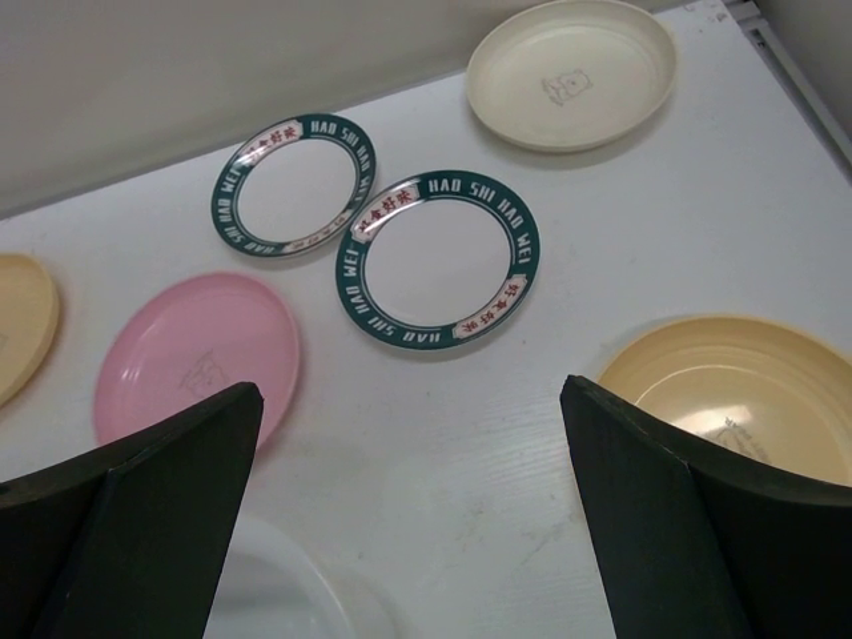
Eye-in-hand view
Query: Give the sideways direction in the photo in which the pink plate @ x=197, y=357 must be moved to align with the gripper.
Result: right
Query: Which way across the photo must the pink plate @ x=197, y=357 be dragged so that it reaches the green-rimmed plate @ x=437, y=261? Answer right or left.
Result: right
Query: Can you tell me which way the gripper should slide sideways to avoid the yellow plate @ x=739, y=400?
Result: left
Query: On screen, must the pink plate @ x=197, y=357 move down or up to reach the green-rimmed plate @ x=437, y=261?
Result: up
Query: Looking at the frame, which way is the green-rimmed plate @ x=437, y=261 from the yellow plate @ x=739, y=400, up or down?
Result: up
